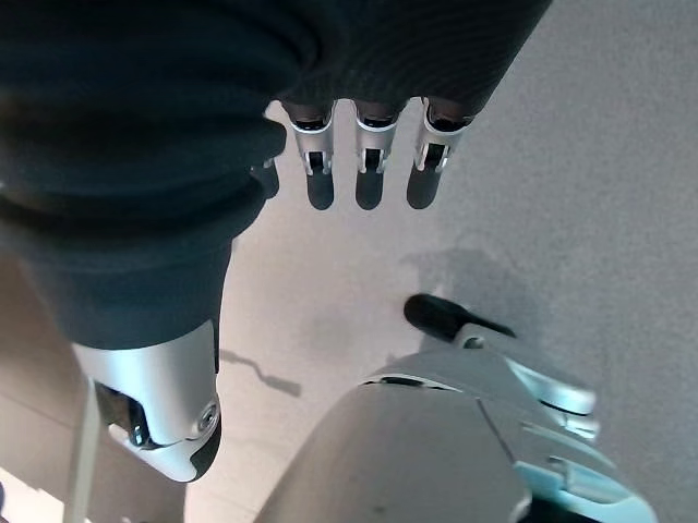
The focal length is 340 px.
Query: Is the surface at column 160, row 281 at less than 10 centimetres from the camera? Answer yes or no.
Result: yes
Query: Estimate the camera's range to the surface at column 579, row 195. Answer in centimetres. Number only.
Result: 55.4
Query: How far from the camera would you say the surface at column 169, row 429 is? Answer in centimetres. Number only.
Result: 9.6
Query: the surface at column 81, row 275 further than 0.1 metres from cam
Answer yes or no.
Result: no
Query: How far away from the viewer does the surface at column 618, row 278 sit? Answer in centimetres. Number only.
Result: 53.8
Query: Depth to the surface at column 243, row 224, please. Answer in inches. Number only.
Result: 3.1
